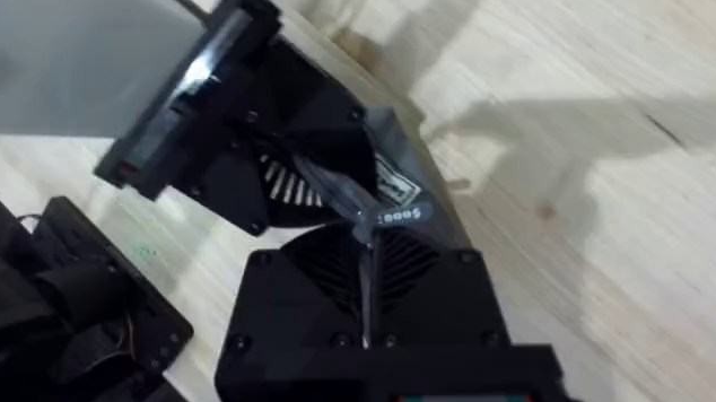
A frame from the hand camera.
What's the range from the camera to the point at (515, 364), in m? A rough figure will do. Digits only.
0.10
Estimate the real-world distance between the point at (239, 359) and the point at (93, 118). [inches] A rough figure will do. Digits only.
4
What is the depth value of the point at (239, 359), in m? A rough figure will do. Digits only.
0.12
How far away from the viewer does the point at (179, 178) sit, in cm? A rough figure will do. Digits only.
18
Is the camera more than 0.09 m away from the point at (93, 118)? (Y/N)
Y
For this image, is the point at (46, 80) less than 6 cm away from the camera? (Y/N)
N
